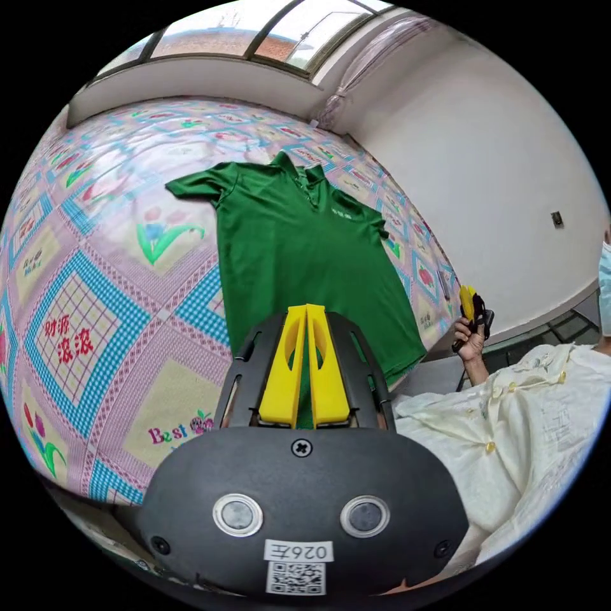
Judging by eye, pixel column 369, row 193 is 29.5 inches from the camera.
Judging by eye, pixel column 356, row 155 is 42.0 inches from the camera.
Judging by eye, pixel column 349, row 242 is 18.4 inches from the camera.
Judging by eye, pixel column 449, row 189 is 31.2 inches from the camera.
Judging by eye, pixel column 182, row 355 is 7.8 inches from the camera.
Judging by eye, pixel column 398, row 245 is 25.8 inches from the camera.
